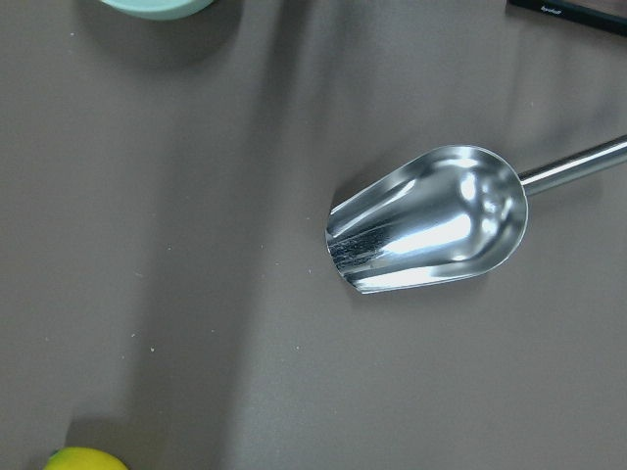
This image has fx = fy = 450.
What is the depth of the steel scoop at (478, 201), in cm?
33.2
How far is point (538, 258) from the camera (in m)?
0.370
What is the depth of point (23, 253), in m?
0.366
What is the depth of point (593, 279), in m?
0.371
